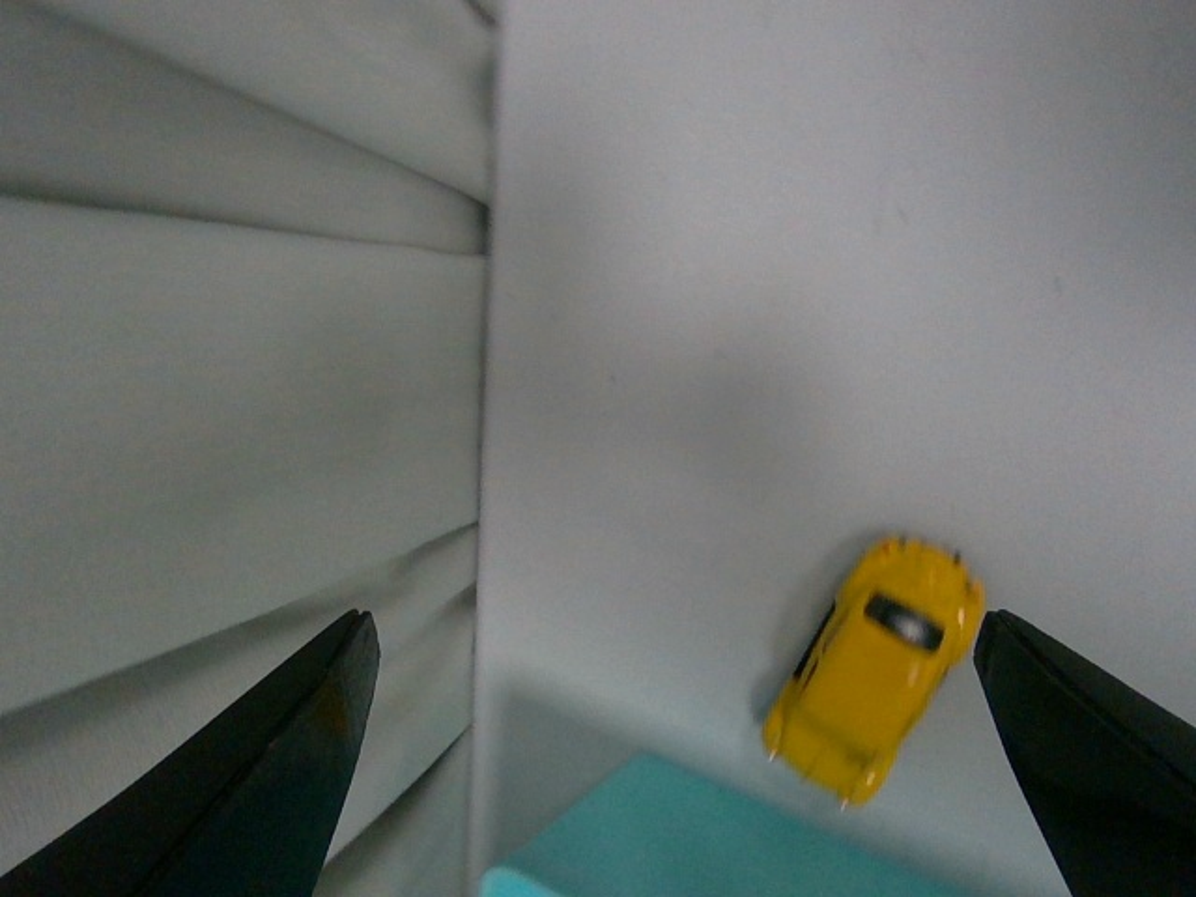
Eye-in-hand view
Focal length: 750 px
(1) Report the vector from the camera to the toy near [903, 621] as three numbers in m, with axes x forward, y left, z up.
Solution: 0.243, -0.100, -0.053
